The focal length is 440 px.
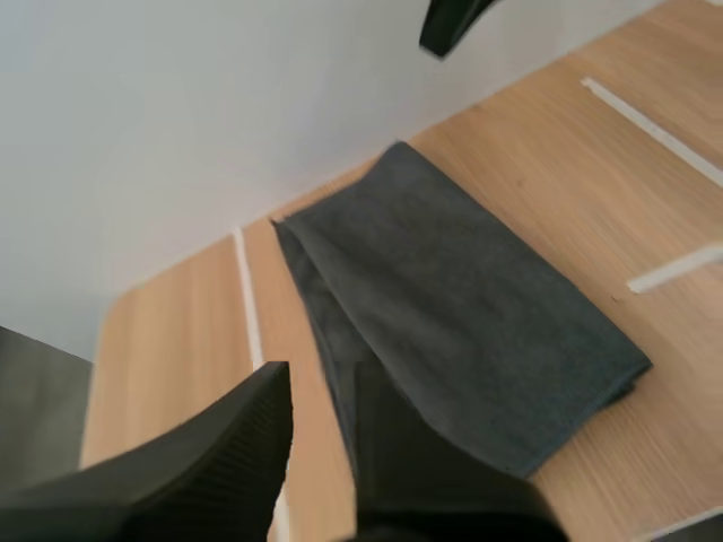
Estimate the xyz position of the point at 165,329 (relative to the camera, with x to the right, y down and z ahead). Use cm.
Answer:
(-24.1, 7.2, 51.8)

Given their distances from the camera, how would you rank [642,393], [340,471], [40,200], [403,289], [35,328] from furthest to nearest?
[35,328], [40,200], [403,289], [340,471], [642,393]

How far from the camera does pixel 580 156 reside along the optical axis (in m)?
0.430

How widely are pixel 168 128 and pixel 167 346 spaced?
0.241 metres

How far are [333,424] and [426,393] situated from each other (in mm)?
85

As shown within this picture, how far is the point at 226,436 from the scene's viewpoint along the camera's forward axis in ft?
0.254

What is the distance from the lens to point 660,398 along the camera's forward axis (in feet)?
0.966

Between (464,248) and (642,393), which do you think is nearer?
(642,393)

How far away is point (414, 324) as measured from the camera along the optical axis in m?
0.392

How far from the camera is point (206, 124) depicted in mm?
459

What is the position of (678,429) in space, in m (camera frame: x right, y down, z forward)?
(0.200, 0.105, 0.281)

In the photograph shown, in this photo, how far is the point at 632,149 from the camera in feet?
1.351

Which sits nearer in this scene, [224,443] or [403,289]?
[224,443]

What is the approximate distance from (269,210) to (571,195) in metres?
0.353

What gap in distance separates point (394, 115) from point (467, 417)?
0.351 meters

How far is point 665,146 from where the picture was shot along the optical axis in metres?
0.399

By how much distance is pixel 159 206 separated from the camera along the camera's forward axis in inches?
20.22

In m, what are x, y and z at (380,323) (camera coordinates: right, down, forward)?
(0.010, 0.051, 0.405)

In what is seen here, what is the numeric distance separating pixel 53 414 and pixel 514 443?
178.0cm

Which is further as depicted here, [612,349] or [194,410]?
[194,410]

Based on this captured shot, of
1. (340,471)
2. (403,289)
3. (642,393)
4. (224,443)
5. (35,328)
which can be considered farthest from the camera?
(35,328)

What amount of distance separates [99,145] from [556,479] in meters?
0.502

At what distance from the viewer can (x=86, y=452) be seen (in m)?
0.460
